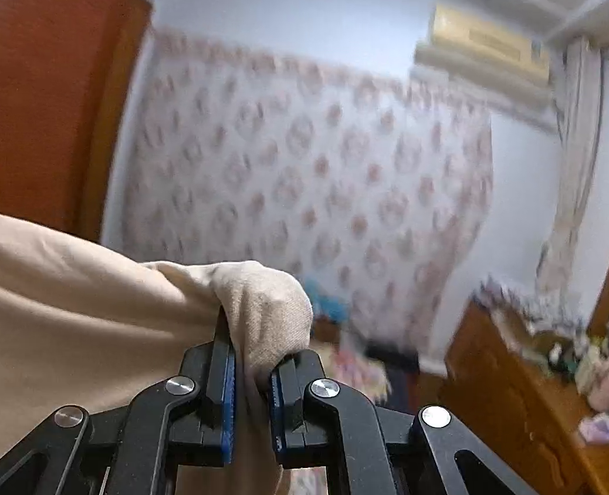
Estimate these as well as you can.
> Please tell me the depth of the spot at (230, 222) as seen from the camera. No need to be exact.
Maybe 217 cm.
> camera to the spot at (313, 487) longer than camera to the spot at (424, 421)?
Yes.
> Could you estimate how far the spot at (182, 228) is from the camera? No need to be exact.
It's roughly 221 cm from the lens.
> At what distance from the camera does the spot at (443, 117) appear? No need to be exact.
Maybe 189 cm.
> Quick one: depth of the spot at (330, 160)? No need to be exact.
About 204 cm.
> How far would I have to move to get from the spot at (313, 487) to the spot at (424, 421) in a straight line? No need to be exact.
Estimated: 91 cm.
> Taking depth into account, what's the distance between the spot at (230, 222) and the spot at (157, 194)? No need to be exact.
Straight line: 54 cm.
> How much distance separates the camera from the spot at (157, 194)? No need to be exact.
About 219 cm from the camera.
